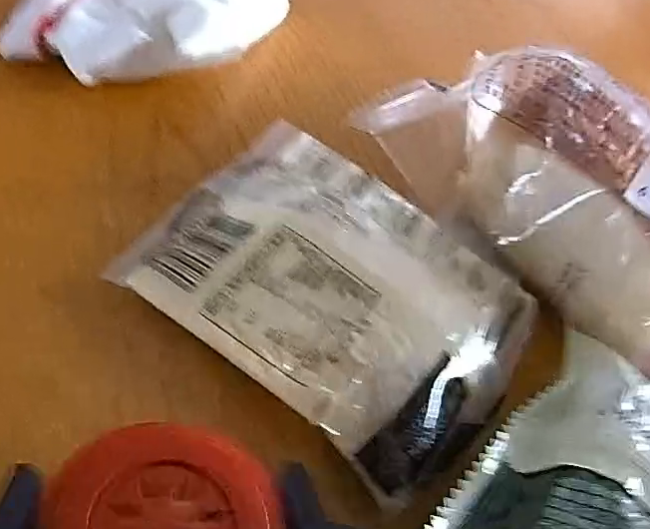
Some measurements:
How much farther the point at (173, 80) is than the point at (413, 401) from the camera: 6.4 cm.
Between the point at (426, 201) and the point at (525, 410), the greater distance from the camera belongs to the point at (426, 201).
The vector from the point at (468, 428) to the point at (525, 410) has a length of 1.8 cm.
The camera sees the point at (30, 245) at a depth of 14.6 cm.
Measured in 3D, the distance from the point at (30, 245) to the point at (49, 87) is 6.7 cm.
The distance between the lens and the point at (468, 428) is 14.1 cm.
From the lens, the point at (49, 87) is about 18.2 cm away.
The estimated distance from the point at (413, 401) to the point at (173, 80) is 13.2 cm.
